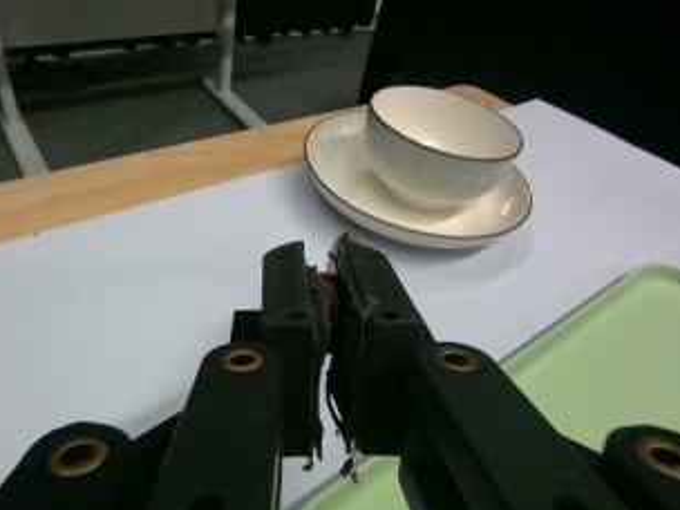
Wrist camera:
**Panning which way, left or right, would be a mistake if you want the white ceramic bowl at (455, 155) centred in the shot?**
left

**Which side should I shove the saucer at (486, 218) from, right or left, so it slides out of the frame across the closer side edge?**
left

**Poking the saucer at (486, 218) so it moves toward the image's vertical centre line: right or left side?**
right

